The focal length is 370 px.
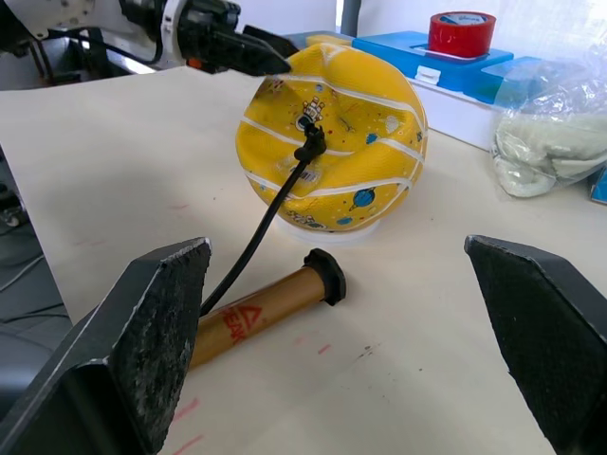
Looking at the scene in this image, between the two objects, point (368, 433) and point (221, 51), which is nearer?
point (368, 433)

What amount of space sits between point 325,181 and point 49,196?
32.2cm

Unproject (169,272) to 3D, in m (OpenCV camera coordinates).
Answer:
(-0.028, 0.010, 0.077)

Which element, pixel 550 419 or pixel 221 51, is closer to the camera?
pixel 550 419

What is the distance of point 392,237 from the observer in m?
0.37

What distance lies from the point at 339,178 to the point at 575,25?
2.190 feet

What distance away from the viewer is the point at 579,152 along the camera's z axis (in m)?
0.40

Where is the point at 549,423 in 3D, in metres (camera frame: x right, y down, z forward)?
(0.047, 0.038, 0.070)

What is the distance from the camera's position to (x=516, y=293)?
0.08 meters

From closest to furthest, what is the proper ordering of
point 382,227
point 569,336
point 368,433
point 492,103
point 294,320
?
point 569,336 → point 368,433 → point 294,320 → point 382,227 → point 492,103

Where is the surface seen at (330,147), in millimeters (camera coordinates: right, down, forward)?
(24, -67, 333)

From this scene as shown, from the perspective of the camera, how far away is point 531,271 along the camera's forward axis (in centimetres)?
7.5

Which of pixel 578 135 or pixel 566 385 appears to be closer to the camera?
pixel 566 385

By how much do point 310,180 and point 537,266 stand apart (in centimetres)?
25.2

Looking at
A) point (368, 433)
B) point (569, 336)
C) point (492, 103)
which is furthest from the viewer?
point (492, 103)

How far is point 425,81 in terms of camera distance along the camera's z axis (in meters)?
0.55

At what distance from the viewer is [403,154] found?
11.30 inches

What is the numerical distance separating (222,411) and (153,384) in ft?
0.61

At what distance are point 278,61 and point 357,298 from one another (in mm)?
206

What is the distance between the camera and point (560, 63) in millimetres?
429

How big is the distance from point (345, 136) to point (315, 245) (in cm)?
10.5

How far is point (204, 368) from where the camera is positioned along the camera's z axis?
25.4cm

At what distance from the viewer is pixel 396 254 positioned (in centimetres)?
34.7
